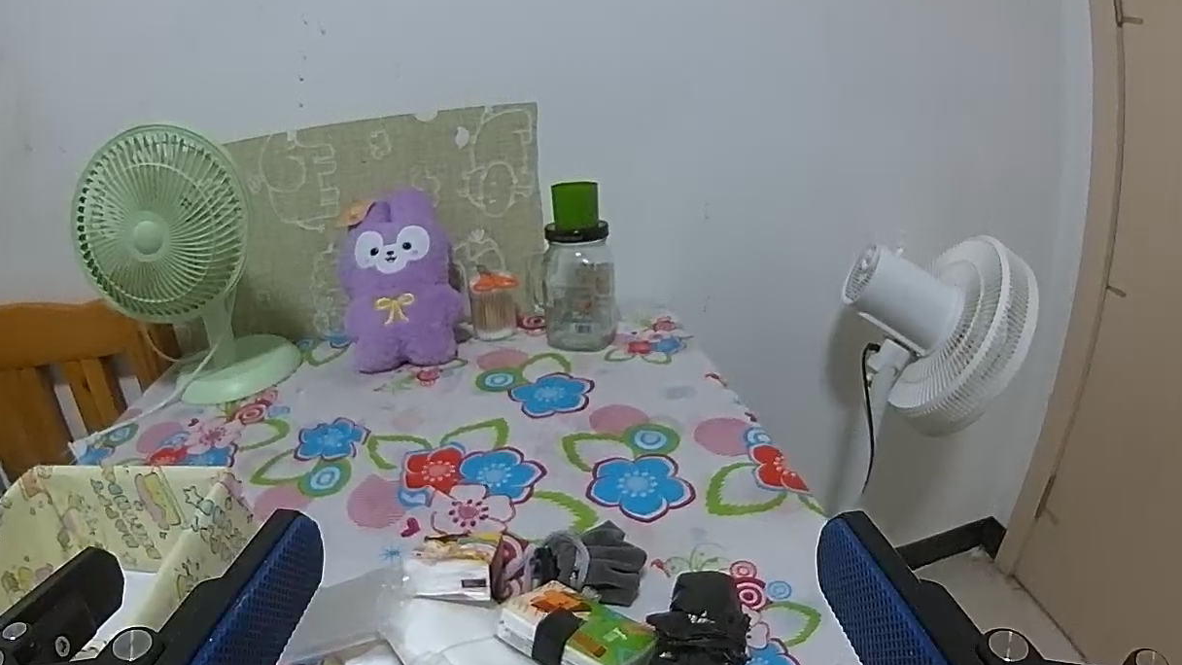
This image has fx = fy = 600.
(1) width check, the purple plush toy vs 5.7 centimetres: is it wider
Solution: yes
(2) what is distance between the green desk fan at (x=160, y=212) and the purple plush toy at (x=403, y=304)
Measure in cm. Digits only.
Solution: 29.2
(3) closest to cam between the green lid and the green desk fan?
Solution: green desk fan
